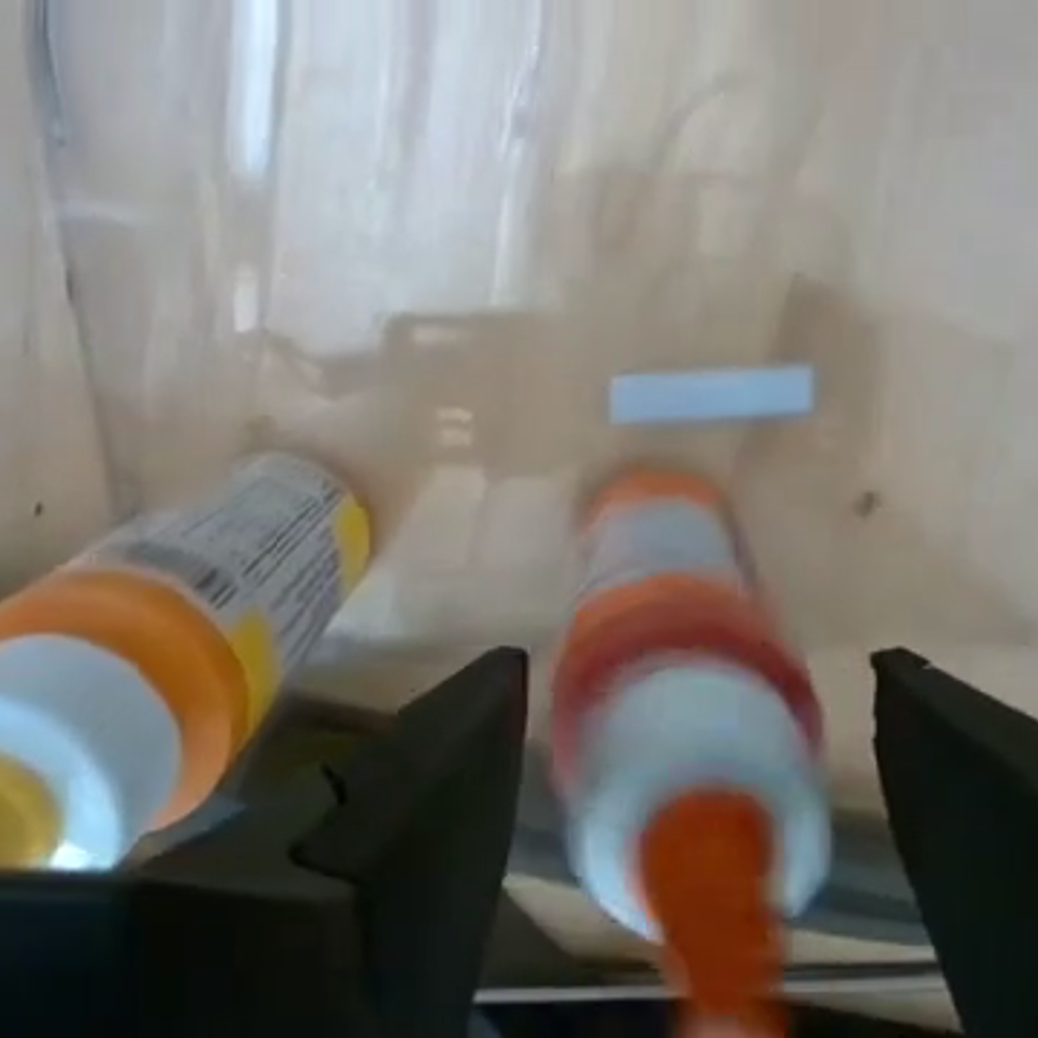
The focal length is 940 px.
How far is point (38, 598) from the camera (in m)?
0.111
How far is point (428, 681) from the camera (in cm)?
19.9
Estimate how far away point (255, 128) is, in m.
0.167
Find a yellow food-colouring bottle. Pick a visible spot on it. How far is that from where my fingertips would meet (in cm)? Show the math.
Where the fingertips would meet: pixel (695, 691), depth ≈ 11.0 cm
Yellow food-colouring bottle: pixel (90, 716), depth ≈ 9.9 cm
Forward = object depth − fingertip depth = 9.9 − 11.0 = -1.1 cm
Right of the fingertips ≈ -6.5 cm
Down from the fingertips ≈ 0.1 cm
Distance = √(forward² + right² + down²) = √((-1.1)² + (-6.5)² + 0.1²) = 6.6 cm
